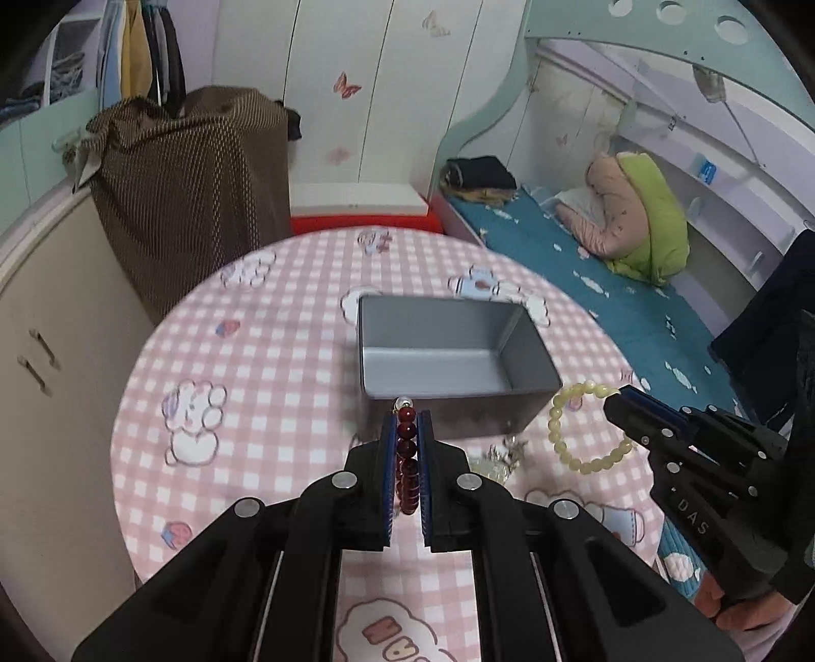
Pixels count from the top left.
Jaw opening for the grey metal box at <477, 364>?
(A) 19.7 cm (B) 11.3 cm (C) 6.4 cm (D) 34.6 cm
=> B
